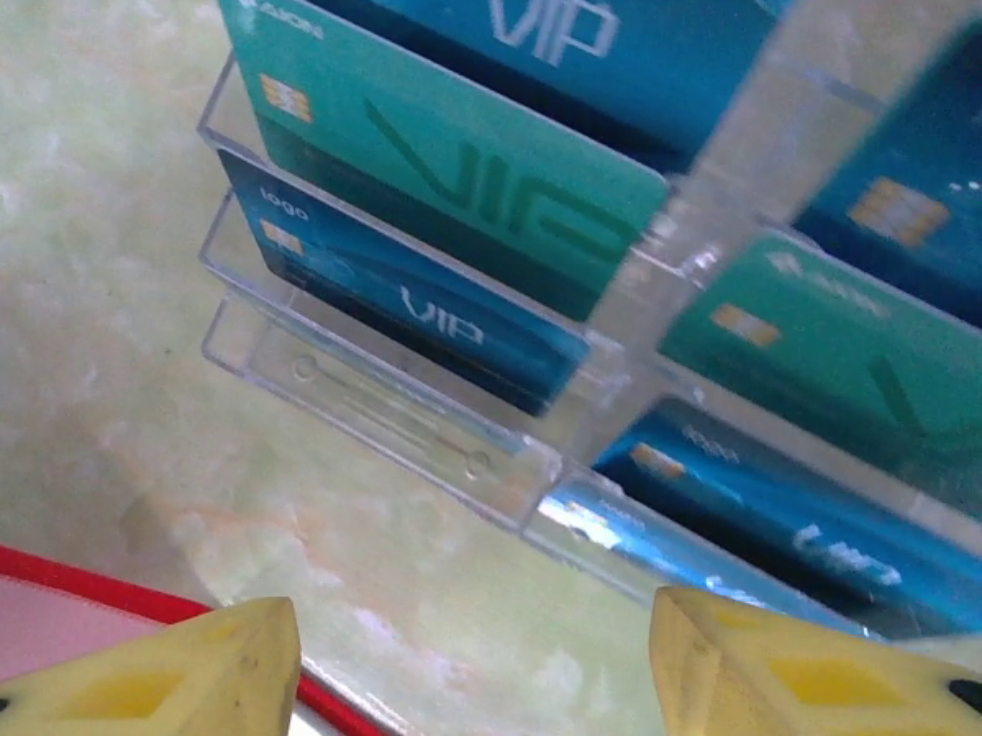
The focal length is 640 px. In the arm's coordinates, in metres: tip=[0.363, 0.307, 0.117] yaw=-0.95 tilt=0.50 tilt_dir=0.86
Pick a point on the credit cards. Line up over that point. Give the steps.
Credit cards: at (458, 176)
Where the gripper would land: (514, 510)
Offset right in the picture ≈ -0.004 m
Offset up in the picture ≈ 0.075 m
Picture right, in the arm's axes = (cos(yaw), sin(yaw)) = (cos(-0.95), sin(-0.95)) = (0.582, -0.813)
Picture up, in the arm's axes = (-sin(yaw), cos(yaw)) = (0.813, 0.582)
Move = offset right × picture right + offset up × picture up = -0.004 × (0.582, -0.813) + 0.075 × (0.813, 0.582) = (0.059, 0.047) m
Goal = tip + move = (0.363, 0.307) + (0.059, 0.047) = (0.422, 0.354) m
Length of the move = √(0.059² + 0.047²) = 0.075 m
Lined up before the move (within 0.02 m)? 0.075 ≥ 0.02, so no
